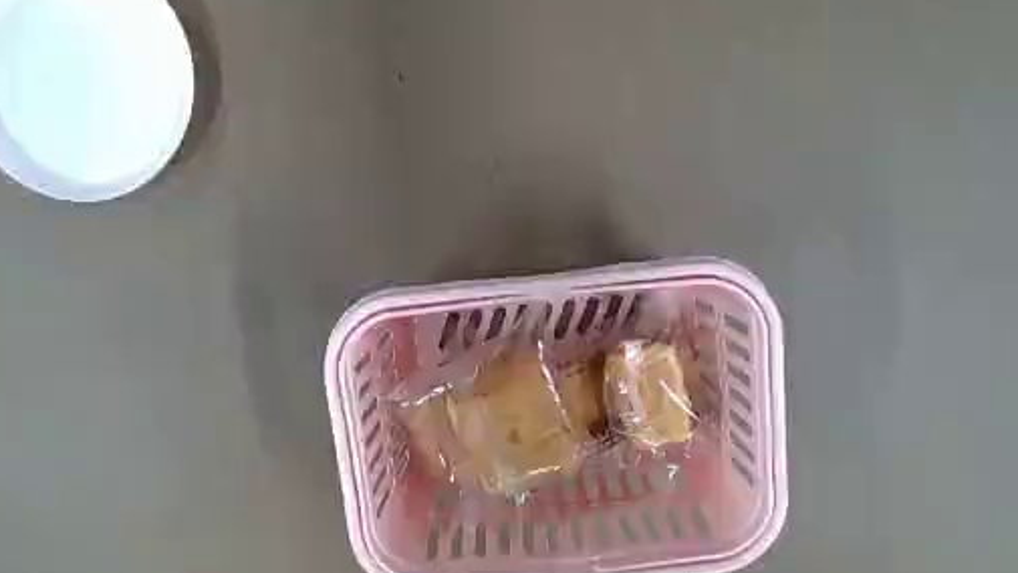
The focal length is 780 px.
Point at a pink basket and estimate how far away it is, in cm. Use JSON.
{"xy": [627, 525], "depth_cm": 49.9}
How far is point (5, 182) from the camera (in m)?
0.614
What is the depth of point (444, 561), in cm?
50.9
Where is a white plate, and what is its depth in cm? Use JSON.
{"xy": [73, 51], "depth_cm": 58.8}
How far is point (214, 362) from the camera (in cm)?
63.5
